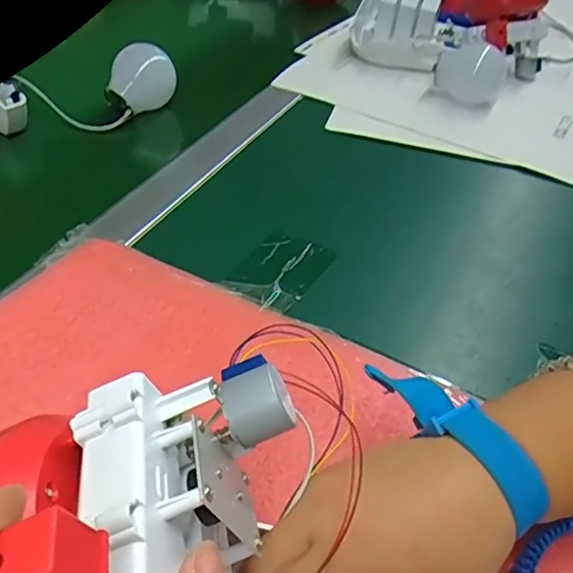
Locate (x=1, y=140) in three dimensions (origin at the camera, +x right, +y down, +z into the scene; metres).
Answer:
(-0.264, -0.135, 0.526)

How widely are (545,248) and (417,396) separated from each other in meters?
0.254

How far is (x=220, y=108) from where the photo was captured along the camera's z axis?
0.896 m

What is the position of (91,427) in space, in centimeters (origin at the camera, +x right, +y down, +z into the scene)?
(-5.9, 4.2, 17.1)

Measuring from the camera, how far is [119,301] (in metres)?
0.363

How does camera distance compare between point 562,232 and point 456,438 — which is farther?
point 562,232

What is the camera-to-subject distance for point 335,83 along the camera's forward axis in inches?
25.45

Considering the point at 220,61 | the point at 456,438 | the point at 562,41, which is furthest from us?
the point at 220,61

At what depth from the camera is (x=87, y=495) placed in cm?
15.7

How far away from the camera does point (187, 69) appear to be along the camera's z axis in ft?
2.852

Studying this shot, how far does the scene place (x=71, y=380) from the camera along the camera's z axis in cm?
31.8

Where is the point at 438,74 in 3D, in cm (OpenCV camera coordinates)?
(16.3, -22.7, 61.0)

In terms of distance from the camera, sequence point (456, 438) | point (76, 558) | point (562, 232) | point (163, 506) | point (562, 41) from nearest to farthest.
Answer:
1. point (76, 558)
2. point (163, 506)
3. point (456, 438)
4. point (562, 232)
5. point (562, 41)

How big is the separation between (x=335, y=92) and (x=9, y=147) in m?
0.342

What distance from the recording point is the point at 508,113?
27.03 inches

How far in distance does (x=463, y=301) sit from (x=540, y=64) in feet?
1.389

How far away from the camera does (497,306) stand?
0.397m

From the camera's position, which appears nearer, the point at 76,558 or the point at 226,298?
the point at 76,558

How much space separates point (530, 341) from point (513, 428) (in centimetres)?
12.9

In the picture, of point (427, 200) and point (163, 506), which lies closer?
point (163, 506)

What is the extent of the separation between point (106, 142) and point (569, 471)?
48.1 cm

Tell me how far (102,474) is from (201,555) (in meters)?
0.036

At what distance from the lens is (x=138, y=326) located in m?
0.348
